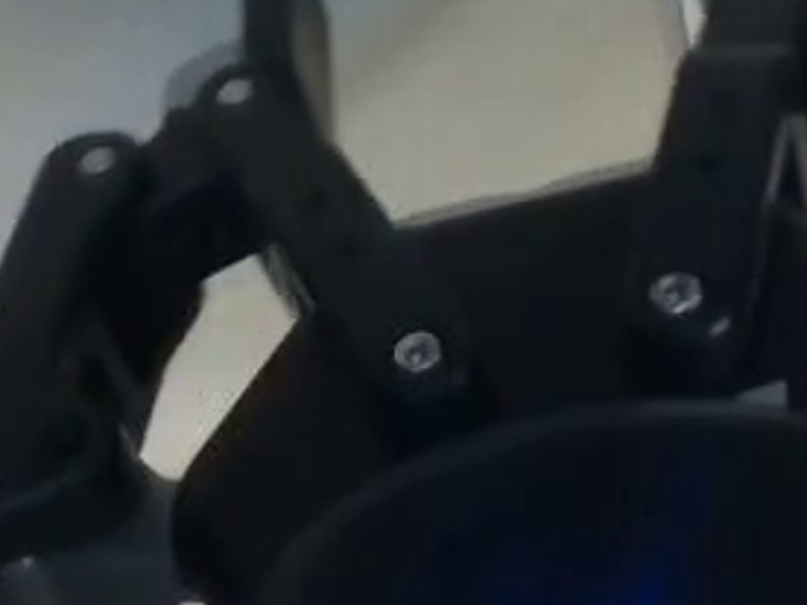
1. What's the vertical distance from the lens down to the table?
around 47.8 centimetres
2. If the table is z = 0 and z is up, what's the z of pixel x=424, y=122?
around 0.0 centimetres
